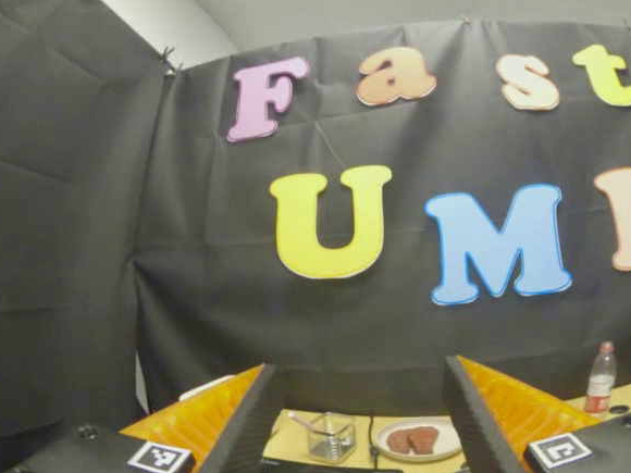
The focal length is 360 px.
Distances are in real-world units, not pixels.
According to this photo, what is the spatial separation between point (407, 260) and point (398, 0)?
2.554 meters

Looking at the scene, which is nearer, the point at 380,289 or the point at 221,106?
the point at 380,289

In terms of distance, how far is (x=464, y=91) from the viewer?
3.033ft

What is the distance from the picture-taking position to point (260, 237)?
1.008m

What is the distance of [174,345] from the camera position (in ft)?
3.340

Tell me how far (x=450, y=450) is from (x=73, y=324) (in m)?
1.000

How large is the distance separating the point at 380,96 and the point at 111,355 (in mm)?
1246

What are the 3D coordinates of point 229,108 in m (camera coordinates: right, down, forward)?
(-0.331, -0.531, 1.181)

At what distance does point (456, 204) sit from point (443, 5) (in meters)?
2.421

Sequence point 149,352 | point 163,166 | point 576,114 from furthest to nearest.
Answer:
point 163,166, point 149,352, point 576,114

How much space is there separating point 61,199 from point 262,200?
0.633 m

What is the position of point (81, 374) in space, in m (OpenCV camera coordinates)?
(-0.674, 0.454, 0.749)

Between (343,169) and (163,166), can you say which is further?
(163,166)

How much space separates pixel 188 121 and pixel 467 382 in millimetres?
1359

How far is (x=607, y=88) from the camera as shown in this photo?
0.756 metres

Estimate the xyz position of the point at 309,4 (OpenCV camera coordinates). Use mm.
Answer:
(-106, -2159, 2279)

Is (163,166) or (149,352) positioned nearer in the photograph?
(149,352)

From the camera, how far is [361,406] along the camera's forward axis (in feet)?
2.756

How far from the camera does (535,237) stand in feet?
2.563

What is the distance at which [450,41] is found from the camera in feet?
3.221

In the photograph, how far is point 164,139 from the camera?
1207 mm

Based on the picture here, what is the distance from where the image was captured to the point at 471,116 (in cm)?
90.2

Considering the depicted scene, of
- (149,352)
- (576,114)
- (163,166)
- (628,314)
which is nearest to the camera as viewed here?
(628,314)
